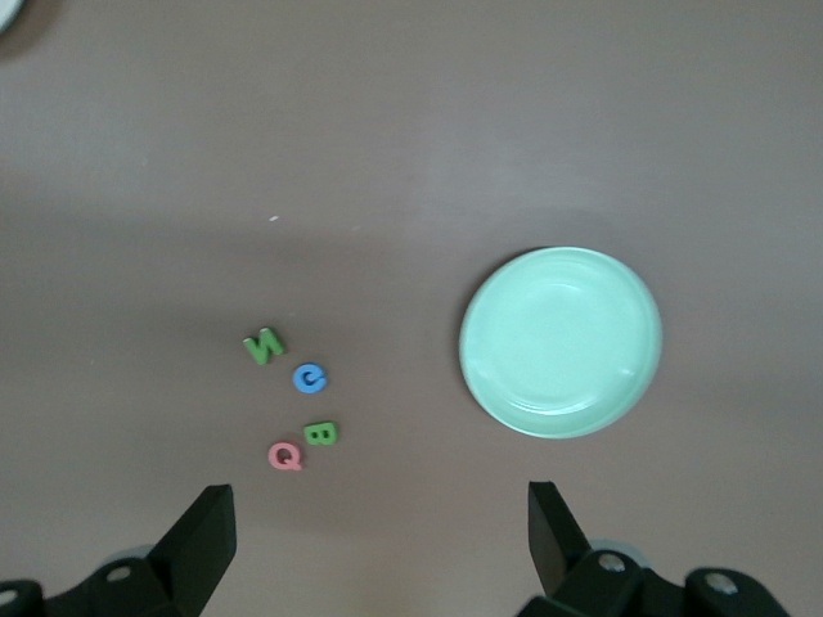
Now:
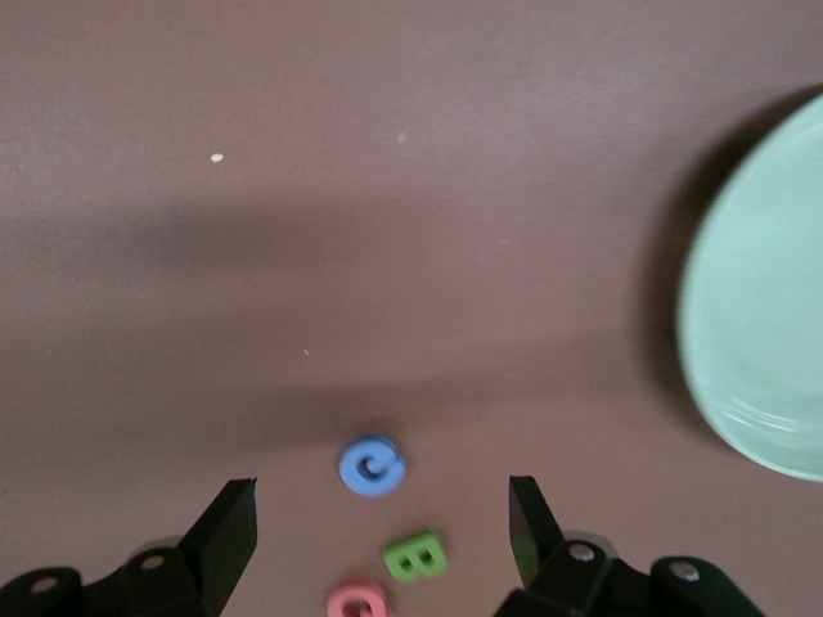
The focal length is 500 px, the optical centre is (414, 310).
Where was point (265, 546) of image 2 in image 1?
[246, 409]
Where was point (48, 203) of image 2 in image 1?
[195, 220]
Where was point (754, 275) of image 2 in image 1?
[508, 325]
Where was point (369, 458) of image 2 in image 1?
[309, 373]
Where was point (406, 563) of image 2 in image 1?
[315, 435]
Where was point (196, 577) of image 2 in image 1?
on the gripper
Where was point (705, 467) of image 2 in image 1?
[477, 419]
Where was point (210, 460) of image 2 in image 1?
[232, 356]
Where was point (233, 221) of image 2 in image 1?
[274, 246]
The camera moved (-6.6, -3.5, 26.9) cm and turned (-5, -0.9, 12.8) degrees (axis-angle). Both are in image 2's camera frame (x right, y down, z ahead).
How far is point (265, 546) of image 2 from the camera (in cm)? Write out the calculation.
In image 1: (246, 409)
Lens distortion: small
Corrected for the turn = (246, 409) rotated by (5, 0.9, -12.8) degrees = (278, 397)
Parallax in y = 397 − 546 = -149 px
Pixels from centre = 397 − 310 = 87 px
Depth = (focal length × move down − pixels from centre × move ahead) ÷ parallax = (500 × (-3.5) − 87 × 26.9) ÷ (-149) = (-1750 − 2340.3) ÷ (-149) = -4090.3 ÷ (-149) = 27.5 cm
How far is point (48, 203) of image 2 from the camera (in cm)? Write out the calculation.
In image 1: (195, 220)
Lens distortion: small
Corrected for the turn = (195, 220) rotated by (5, 0.9, -12.8) degrees = (182, 226)
Parallax in x = 182 − 48 = 134 px
Pixels from centre = 182 − 414 = -232 px
Depth = (focal length × move right − pixels from centre × move ahead) ÷ parallax = (500 × (-6.6) − (-232) × 26.9) ÷ 134 = (-3300 − (-6240.8)) ÷ 134 = 2940.8 ÷ 134 = 21.9 cm
